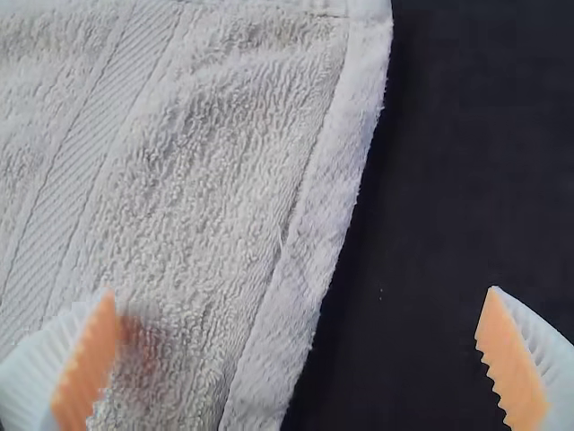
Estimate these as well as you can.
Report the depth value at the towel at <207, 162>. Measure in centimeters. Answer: 13.1
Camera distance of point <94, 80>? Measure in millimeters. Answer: 142
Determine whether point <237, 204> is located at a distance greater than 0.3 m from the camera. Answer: no
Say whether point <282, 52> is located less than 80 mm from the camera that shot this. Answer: no
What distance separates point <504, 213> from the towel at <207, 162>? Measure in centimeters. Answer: 8.3
